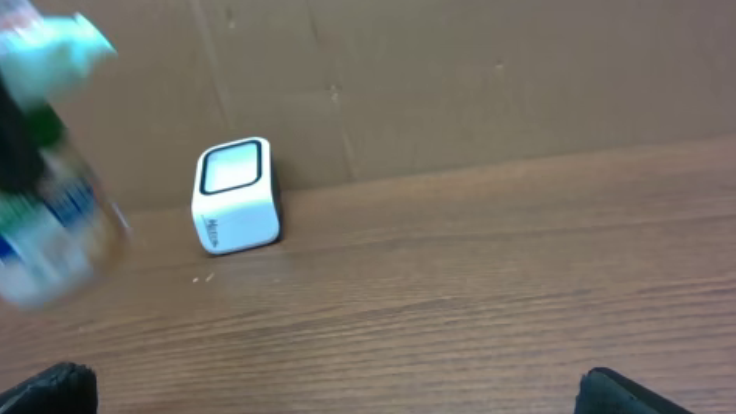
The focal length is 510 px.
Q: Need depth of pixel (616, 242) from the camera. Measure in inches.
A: Approx. 16.7 in
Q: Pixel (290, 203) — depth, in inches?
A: Approx. 24.9 in
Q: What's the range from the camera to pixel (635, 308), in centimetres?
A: Approx. 35.1 cm
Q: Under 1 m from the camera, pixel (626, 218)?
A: Yes
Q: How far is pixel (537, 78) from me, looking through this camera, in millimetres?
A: Approx. 560 mm
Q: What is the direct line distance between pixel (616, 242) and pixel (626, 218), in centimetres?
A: Approx. 3.9 cm
